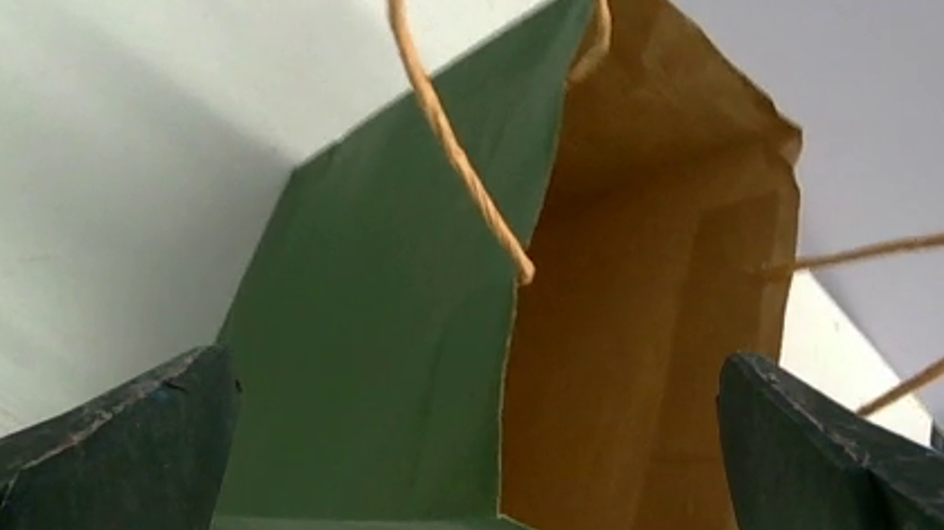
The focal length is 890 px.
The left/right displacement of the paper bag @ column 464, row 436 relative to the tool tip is 0.3 inches left.
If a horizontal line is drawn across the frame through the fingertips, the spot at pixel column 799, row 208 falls above it.
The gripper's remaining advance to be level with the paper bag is 1.9 inches.
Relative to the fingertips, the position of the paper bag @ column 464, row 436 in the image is lower.
